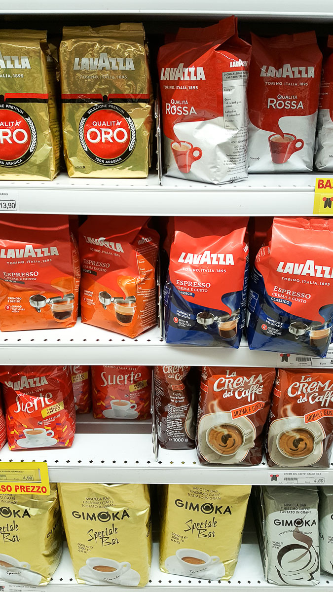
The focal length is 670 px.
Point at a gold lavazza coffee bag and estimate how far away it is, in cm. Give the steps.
Position in the image: (106, 100)
Opposite edges: (103, 27), (108, 176)
Apparent span = √((108 - 103)² + (176 - 27)²) = 149 px
Actual span ≈ 28.8 cm
Distance from the camera = focal length × actual span / apparent span = 670 × 28.8 / 149 = 129.5 cm
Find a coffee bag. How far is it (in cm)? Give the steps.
Position in the image: (205, 103)
Opposite edges: (205, 27), (205, 181)
Apparent span = 181 - 27 = 154 px
Actual span ≈ 29.4 cm
Distance from the camera = focal length × actual span / apparent span = 670 × 29.4 / 154 = 127.9 cm
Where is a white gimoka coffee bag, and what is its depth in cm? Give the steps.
Position in the image: (291, 536)
Opposite edges: (288, 487), (294, 585)
Apparent span = √((294 - 288)² + (585 - 487)²) = 98 px
Actual span ≈ 22.5 cm
Distance from the camera = focal length × actual span / apparent span = 670 × 22.5 / 98 = 153.8 cm
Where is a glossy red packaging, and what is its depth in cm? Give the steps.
Position in the image: (283, 103)
Opposite edges: (278, 171), (288, 35)
Apparent span = √((288 - 278)² + (171 - 35)²) = 136 px
Actual span ≈ 27.2 cm
Distance from the camera = focal length × actual span / apparent span = 670 × 27.2 / 136 = 134.0 cm
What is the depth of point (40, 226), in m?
1.364
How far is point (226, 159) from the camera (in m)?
1.279
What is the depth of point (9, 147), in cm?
129.2
